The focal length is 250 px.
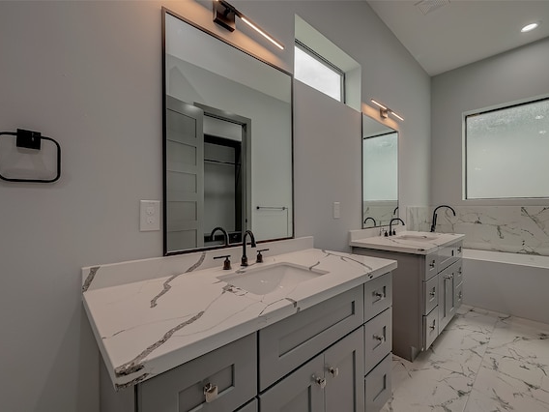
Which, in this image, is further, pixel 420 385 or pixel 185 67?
pixel 420 385

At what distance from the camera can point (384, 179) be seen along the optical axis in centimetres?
254

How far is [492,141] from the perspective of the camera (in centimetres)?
330

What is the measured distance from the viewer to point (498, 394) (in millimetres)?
1535

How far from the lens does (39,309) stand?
75 centimetres

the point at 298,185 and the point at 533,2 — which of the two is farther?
the point at 533,2

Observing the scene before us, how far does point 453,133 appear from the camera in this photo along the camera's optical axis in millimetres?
3457

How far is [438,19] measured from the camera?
8.14 ft

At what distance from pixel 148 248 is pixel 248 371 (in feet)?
2.00

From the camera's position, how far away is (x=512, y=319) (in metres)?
2.54

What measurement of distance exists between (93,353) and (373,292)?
45.7 inches

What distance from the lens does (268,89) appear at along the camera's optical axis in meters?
1.46

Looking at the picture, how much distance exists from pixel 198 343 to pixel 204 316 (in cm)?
12

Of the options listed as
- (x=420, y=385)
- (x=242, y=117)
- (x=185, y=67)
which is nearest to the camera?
(x=185, y=67)

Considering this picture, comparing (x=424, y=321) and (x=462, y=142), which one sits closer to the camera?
(x=424, y=321)

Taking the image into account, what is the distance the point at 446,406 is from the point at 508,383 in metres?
0.55

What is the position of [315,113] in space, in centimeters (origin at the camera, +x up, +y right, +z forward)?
(66, 29, 178)

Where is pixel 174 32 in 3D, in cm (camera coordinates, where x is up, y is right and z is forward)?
(75, -43, 105)

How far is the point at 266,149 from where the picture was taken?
1452mm

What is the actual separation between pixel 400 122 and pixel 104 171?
2.94 m

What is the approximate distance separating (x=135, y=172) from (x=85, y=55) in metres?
0.43

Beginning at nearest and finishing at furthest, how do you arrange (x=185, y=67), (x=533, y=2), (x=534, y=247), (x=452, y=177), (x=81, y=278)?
(x=81, y=278) < (x=185, y=67) < (x=533, y=2) < (x=534, y=247) < (x=452, y=177)

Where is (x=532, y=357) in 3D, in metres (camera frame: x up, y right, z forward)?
(-1.12, 1.91, 1.90)
